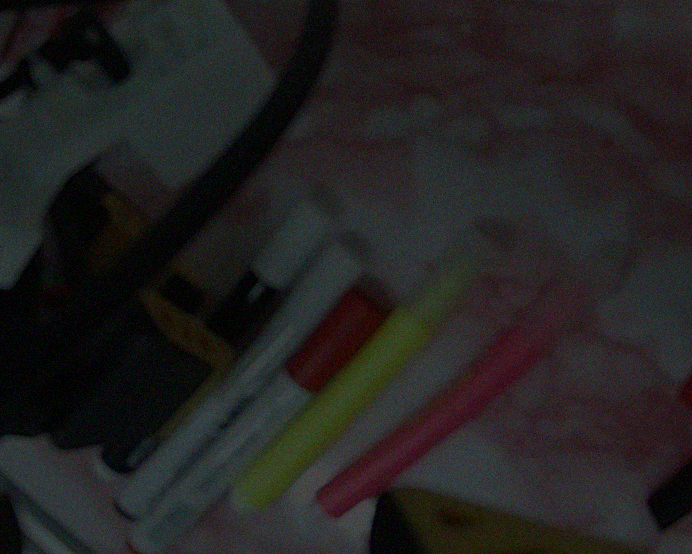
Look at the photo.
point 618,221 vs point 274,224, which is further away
Point 274,224 sits farther back.

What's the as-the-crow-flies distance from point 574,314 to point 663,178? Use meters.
approx 0.056m

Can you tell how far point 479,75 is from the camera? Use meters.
0.251m.

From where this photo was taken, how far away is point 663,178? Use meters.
Close to 0.227m.

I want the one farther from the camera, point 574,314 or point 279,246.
point 279,246

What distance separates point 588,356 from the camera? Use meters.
Roughly 0.234m.

